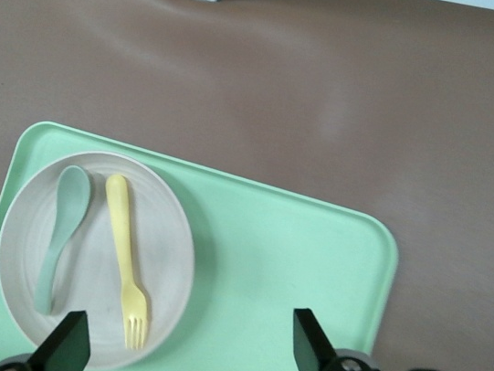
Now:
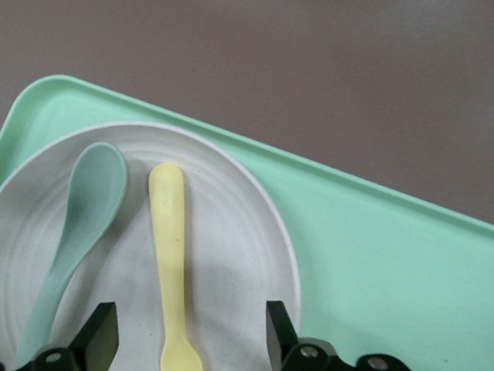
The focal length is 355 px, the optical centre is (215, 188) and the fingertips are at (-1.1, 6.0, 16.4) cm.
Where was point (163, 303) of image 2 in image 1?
[119, 263]
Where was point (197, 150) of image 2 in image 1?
[131, 166]
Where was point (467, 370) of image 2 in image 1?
[306, 290]
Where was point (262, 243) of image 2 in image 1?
[176, 221]
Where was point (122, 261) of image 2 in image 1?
[94, 239]
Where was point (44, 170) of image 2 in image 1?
[40, 185]
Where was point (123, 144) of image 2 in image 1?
[88, 164]
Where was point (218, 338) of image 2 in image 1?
[154, 281]
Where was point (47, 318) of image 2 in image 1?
[49, 278]
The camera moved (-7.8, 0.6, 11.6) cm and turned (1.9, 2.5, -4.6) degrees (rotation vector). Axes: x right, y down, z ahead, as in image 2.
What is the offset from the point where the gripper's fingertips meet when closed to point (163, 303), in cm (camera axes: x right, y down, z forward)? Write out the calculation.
Same point in image 1: (119, 263)
Lens distortion: small
With the camera's turn undone = (119, 263) rotated by (-1.9, -2.5, 4.6) degrees = (95, 268)
Shift in x = 95 - 163 = -68 px
Pixels from centre = 95 - 215 = -120 px
Depth = (focal length · move right - pixels from centre · move ahead) / shift = (355 · (-7.8) - (-120) · 11.6) / (-68) = (-2769 - (-1392)) / (-68) = -1377 / (-68) = 20.2 cm
Right of the camera = (x - centre x) · depth / focal length = (163 - 215) · 20.2 / 355 = -3.0 cm
Down from the camera = (y - centre y) · depth / focal length = (303 - 188) · 20.2 / 355 = 6.5 cm
From the fingertips = (right, down, depth) - fingertips = (-3.0, 6.5, 20.2) - (-1.1, 6.0, 16.4) = (-1.9, 0.5, 3.8) cm
Would closing now pinch that exact spot? no
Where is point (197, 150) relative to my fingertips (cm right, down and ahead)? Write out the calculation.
Same point in image 1: (131, 166)
Lens distortion: small
With the camera's turn undone = (131, 166) rotated by (-1.9, -2.5, 4.6) degrees = (116, 170)
Shift in x = 116 - 197 = -81 px
Pixels from centre = 116 - 215 = -99 px
Depth = (focal length · move right - pixels from centre · move ahead) / shift = (355 · (-7.8) - (-99) · 11.6) / (-81) = (-2769 - (-1148.4)) / (-81) = -1620.6 / (-81) = 20.0 cm
Right of the camera = (x - centre x) · depth / focal length = (197 - 215) · 20.0 / 355 = -1.0 cm
Down from the camera = (y - centre y) · depth / focal length = (150 - 188) · 20.0 / 355 = -2.1 cm
From the fingertips = (right, down, depth) - fingertips = (-1.0, -2.1, 20.0) - (-1.1, 6.0, 16.4) = (0.1, -8.1, 3.6) cm
Would closing now pinch that exact spot? no
